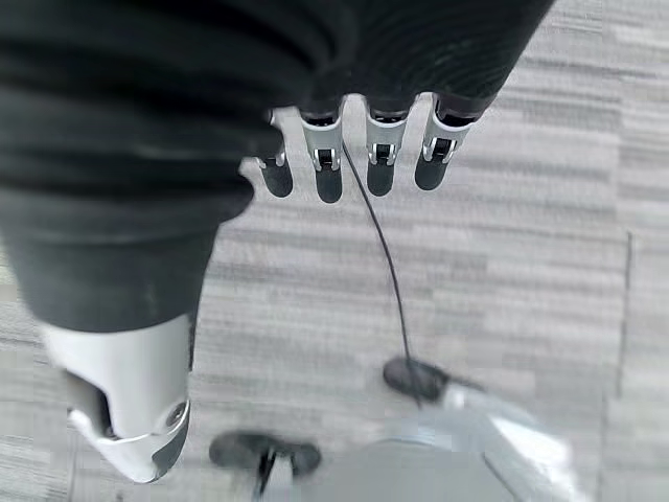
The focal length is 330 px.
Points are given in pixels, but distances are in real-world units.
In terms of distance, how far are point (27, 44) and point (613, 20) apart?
2.895ft

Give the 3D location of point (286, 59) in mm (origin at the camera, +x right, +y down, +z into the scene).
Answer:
(-5, -37, 60)

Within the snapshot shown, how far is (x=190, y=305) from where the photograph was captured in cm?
7.4

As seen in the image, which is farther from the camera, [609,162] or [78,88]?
[609,162]

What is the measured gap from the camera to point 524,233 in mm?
561

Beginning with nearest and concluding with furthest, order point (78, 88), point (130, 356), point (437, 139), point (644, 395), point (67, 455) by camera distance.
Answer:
point (78, 88) < point (130, 356) < point (437, 139) < point (644, 395) < point (67, 455)

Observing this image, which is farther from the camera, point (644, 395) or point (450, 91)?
point (644, 395)

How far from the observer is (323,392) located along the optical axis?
578 mm

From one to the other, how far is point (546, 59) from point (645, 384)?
0.573 metres

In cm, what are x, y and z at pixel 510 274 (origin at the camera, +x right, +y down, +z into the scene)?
(32.7, 1.5, 55.9)

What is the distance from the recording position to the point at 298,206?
606mm

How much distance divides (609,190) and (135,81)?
2.393 ft

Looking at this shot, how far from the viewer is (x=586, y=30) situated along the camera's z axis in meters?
0.580

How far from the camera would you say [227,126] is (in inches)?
2.40

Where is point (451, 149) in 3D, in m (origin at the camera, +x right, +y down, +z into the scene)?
(0.060, -0.052, 0.148)

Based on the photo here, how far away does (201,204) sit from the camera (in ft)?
0.201

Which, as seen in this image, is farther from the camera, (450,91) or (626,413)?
(626,413)

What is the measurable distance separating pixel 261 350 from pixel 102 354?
54.4 centimetres

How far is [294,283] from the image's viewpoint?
1.948 feet

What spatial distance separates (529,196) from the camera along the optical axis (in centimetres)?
56.5

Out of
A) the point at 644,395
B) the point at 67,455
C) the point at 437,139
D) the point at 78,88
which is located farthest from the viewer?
the point at 67,455

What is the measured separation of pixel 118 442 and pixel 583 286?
67.6 centimetres

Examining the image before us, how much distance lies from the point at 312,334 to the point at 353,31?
0.548 m
